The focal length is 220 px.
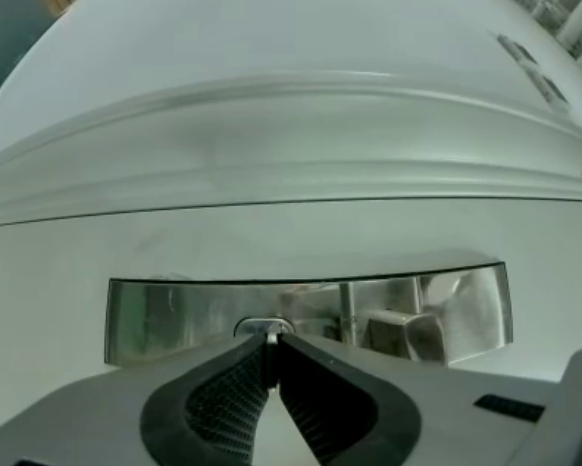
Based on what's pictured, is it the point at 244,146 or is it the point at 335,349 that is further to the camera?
the point at 244,146

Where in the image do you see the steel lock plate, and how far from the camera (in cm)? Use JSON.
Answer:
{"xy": [169, 318], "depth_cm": 13.2}

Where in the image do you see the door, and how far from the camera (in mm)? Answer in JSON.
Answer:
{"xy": [287, 61], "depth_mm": 181}

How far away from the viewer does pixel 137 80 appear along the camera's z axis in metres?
0.182

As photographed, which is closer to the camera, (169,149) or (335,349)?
(335,349)

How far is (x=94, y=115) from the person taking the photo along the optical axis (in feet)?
0.541

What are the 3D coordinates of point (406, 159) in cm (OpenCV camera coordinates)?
(9.5, -5.9, 16.7)

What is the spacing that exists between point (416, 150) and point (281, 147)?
112 millimetres

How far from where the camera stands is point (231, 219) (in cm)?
15.8

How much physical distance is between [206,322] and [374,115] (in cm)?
20.1

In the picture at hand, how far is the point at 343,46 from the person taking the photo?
19.3cm

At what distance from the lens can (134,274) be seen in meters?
0.143

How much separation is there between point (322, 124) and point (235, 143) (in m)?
0.070

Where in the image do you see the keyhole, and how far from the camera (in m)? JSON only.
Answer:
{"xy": [259, 327], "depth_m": 0.130}

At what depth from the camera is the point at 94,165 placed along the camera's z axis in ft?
0.522

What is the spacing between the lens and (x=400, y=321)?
3.83 inches

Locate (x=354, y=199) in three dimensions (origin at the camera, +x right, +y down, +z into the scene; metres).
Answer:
(0.049, -0.026, 0.166)

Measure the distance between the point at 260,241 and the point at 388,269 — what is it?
0.092 m

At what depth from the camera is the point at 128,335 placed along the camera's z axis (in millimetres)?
128

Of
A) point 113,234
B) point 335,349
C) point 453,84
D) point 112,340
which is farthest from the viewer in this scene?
point 453,84
